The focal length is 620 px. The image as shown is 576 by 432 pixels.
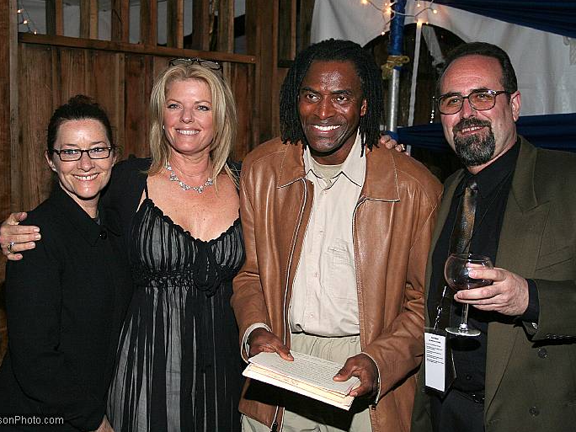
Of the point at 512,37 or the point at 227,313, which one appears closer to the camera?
the point at 227,313

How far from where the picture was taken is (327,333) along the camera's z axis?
2.34m

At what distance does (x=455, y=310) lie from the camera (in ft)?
6.62

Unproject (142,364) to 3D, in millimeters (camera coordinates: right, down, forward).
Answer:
(-576, 588, 2471)

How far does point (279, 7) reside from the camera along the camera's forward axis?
5126mm

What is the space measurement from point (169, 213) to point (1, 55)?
1.95 meters

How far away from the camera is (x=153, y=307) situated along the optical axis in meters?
2.47

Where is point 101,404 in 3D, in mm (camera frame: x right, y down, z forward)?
(-687, 695, 2295)

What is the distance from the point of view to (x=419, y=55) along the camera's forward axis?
465 cm

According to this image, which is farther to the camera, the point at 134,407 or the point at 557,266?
the point at 134,407

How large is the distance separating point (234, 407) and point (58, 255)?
3.19ft

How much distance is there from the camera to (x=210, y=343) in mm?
2525

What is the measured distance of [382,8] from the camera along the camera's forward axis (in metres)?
4.44

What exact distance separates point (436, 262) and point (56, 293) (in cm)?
132

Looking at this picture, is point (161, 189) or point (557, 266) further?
point (161, 189)

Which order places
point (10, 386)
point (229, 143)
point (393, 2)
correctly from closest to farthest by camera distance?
point (10, 386) → point (229, 143) → point (393, 2)

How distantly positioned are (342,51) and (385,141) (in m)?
0.39

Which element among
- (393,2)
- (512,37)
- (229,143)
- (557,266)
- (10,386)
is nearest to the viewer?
(557,266)

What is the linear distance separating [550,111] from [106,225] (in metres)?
2.42

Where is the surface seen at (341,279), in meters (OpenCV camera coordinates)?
(0.20, 0.24, 2.33)

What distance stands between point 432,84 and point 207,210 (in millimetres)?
2714

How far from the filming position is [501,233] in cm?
195

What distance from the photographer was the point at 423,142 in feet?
13.1
